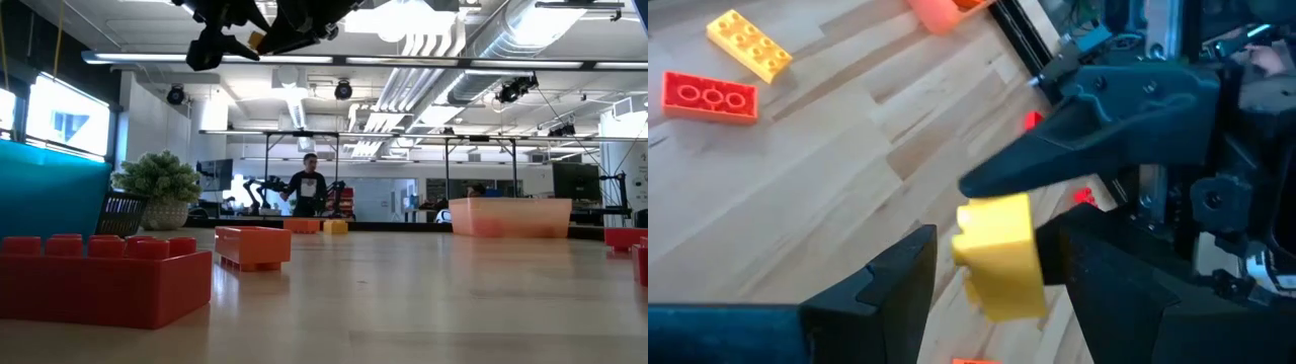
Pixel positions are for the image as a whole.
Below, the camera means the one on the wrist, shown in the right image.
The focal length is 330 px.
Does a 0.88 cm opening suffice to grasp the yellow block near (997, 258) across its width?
no

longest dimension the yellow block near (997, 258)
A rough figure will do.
Maybe 4 cm.

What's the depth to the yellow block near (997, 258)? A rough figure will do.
Somewhere near 9 cm.

